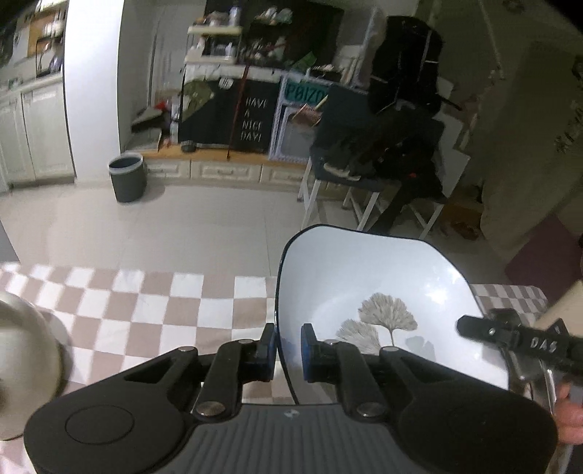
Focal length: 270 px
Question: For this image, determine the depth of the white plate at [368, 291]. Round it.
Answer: 21 centimetres

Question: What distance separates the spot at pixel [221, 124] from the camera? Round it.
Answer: 157 centimetres

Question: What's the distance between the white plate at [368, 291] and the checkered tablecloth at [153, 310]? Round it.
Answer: 24 centimetres

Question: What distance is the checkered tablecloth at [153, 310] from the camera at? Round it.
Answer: 29 centimetres

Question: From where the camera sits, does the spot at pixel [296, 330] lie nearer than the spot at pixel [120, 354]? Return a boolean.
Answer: true

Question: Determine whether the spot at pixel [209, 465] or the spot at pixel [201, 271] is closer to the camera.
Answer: the spot at pixel [209, 465]

